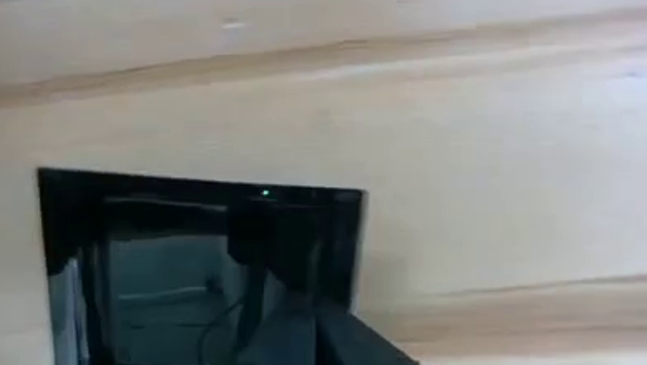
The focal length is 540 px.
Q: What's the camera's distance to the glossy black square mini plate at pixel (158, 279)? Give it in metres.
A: 0.12 m
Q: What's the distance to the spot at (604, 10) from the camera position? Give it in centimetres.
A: 11 cm
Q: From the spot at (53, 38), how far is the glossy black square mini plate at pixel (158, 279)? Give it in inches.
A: 2 in
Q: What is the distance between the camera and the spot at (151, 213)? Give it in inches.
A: 5 in
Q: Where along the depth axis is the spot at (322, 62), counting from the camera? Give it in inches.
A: 4 in
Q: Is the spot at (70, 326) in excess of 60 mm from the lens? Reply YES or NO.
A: YES
